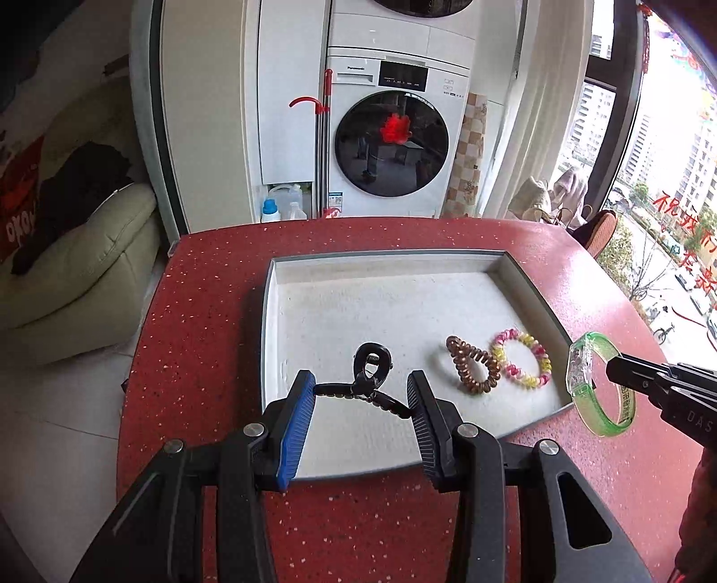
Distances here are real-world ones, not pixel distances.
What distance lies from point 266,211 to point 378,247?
0.85m

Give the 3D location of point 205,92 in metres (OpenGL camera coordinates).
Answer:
(-0.445, 0.613, -0.517)

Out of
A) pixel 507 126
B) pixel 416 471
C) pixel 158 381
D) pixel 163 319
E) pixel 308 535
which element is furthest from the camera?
pixel 507 126

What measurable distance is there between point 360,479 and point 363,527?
0.04 m

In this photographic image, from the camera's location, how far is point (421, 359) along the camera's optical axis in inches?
9.61

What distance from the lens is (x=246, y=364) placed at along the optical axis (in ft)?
0.76

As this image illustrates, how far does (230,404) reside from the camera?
0.20 m

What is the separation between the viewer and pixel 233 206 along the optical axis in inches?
32.48

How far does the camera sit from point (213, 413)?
7.70 inches

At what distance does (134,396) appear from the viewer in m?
0.19

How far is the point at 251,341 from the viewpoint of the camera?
0.25 m

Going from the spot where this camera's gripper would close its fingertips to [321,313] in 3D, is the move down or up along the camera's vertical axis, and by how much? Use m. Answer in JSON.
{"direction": "up", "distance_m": 0.028}

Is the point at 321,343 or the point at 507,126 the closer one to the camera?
the point at 321,343

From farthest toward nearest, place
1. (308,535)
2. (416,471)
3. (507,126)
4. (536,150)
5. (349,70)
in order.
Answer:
1. (507,126)
2. (536,150)
3. (349,70)
4. (416,471)
5. (308,535)

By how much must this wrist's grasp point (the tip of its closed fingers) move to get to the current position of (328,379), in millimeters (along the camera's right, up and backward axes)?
(-27, -26, -95)

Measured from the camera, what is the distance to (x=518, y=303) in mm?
305

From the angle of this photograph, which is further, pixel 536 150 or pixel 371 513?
pixel 536 150

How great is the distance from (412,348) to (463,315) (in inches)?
3.04

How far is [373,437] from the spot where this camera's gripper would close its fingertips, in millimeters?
90

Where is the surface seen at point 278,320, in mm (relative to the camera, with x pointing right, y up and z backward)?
(-82, -13, -263)

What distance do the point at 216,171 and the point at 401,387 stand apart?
0.86m

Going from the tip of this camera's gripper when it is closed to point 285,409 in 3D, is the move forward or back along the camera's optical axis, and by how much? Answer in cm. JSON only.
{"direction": "back", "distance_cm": 4.5}

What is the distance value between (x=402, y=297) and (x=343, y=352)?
94 millimetres

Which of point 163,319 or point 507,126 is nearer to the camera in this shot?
point 163,319

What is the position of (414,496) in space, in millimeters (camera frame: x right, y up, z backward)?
(39, -138, -165)

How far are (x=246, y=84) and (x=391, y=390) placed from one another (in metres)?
0.88

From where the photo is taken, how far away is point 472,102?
3.086 feet
